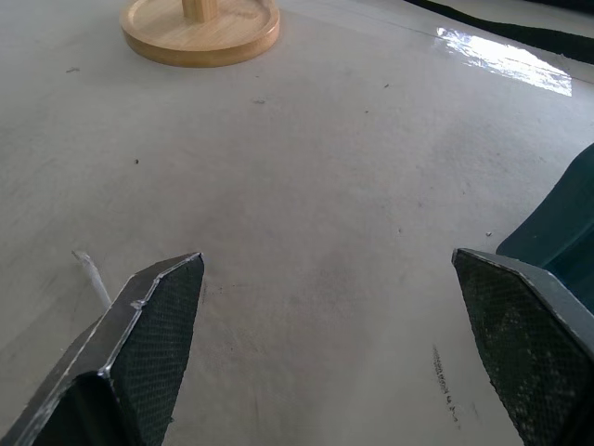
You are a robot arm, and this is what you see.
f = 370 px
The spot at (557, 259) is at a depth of 12.6 centimetres.
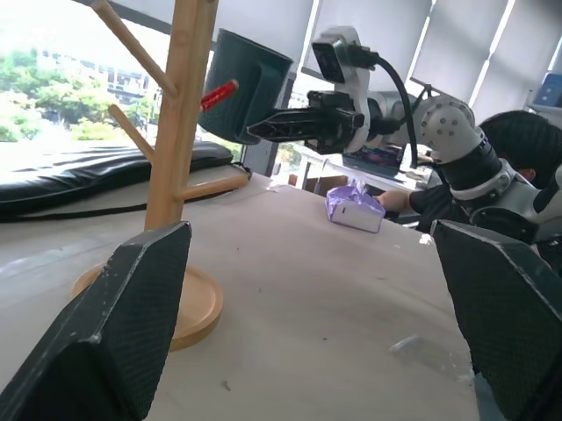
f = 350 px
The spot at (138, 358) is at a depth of 6.7 centimetres.
